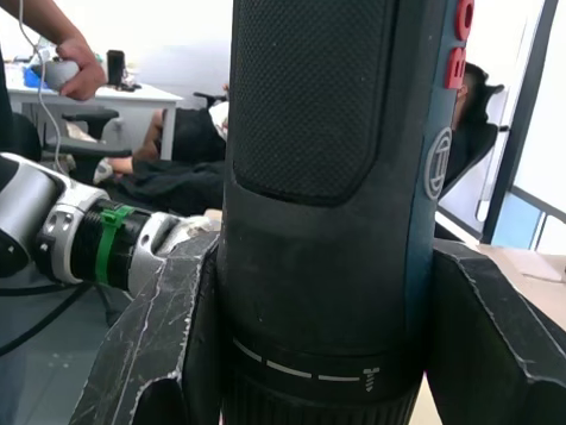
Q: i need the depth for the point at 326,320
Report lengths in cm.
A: 7.2 centimeters
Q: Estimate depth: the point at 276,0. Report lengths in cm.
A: 6.1 centimeters
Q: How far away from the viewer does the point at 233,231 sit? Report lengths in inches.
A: 2.9 inches
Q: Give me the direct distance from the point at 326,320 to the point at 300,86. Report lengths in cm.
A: 3.5 centimeters
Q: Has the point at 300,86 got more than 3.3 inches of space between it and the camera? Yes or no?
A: No
